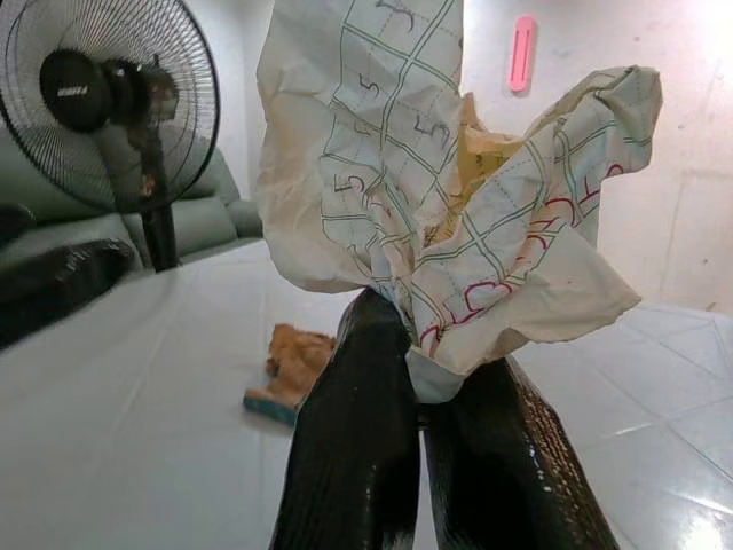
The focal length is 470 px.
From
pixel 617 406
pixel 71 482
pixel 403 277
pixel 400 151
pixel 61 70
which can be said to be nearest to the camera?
pixel 403 277

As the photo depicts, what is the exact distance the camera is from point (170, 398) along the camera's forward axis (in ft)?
1.32

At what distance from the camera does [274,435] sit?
35.6 centimetres

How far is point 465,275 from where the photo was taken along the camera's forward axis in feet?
0.23

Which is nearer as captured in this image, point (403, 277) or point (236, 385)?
point (403, 277)

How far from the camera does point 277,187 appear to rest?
125 millimetres

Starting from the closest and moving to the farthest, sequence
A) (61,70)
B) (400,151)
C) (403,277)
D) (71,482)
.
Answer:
(403,277)
(400,151)
(71,482)
(61,70)

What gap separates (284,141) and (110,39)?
829 millimetres

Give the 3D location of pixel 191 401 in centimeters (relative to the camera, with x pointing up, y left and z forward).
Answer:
(-10.8, 14.9, 39.8)

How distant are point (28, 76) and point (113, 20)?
0.562ft

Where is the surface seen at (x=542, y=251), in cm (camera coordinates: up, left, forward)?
(0.3, -2.6, 6.8)

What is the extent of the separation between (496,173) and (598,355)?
48.1 centimetres

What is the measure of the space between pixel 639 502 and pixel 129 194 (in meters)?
0.89

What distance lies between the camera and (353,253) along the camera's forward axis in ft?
0.34

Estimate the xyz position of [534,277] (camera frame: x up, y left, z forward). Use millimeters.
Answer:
(0, -24, 66)

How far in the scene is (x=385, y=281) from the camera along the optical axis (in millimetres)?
89

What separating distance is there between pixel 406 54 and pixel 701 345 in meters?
0.57

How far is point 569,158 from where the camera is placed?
7.0cm

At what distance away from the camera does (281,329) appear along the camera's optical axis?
0.46m

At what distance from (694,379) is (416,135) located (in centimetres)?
48.0

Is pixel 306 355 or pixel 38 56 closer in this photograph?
pixel 306 355

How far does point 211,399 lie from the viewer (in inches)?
15.83

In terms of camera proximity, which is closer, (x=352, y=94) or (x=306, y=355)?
(x=352, y=94)
